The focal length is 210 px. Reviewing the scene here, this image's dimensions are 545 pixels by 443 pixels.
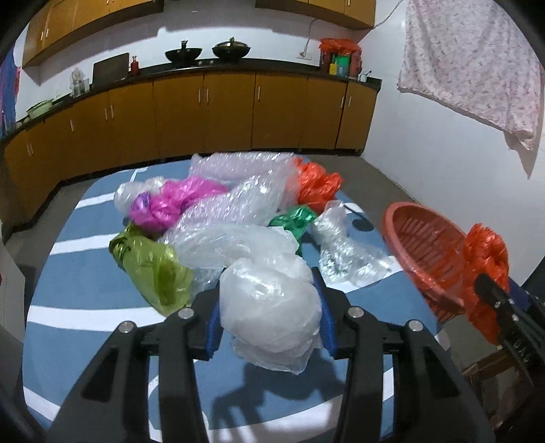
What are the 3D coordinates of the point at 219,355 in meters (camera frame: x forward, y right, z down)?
(0.155, -0.046, 0.118)

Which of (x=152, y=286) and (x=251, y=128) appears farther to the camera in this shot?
(x=251, y=128)

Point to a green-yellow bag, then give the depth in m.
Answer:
(153,269), 0.160 m

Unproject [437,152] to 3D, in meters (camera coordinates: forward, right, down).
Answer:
(1.104, 1.203, -0.511)

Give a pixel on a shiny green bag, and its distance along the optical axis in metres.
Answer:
[296, 218], 0.254 metres

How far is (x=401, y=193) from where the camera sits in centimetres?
149.1

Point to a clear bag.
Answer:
[344,256]

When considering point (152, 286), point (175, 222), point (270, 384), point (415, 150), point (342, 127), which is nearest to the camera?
point (270, 384)

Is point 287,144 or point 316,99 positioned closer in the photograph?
point 316,99

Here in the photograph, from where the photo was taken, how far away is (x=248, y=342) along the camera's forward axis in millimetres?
81

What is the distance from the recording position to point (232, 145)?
1575mm

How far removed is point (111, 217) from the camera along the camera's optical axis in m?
0.279

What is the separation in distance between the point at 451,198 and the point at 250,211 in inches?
60.67

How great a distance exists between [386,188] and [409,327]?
1.737 metres

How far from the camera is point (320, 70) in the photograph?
168.0 cm

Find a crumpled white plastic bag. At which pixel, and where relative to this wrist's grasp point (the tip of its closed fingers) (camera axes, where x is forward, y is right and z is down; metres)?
(269,303), offset (-0.048, -0.001, -0.001)

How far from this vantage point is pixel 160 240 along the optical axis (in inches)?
8.08

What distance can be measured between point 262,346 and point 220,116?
160.0 cm

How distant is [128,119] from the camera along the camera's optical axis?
1.145m

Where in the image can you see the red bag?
(487,259)

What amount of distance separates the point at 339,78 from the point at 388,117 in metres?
0.553

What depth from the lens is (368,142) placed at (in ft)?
6.019

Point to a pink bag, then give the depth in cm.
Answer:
(170, 204), 23.8 cm
